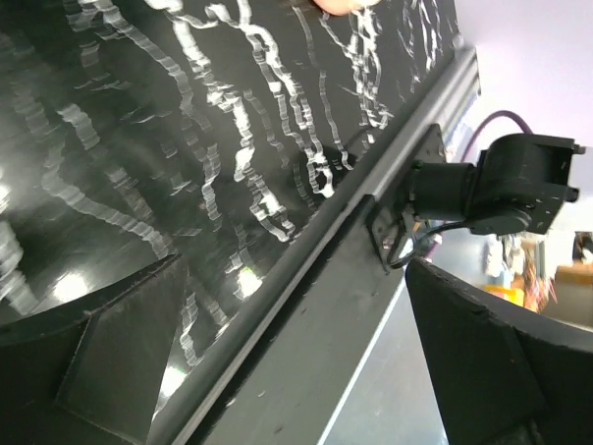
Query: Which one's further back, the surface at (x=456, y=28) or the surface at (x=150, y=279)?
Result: surface at (x=456, y=28)
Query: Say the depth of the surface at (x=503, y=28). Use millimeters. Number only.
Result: 549
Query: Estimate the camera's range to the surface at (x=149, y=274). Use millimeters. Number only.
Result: 122
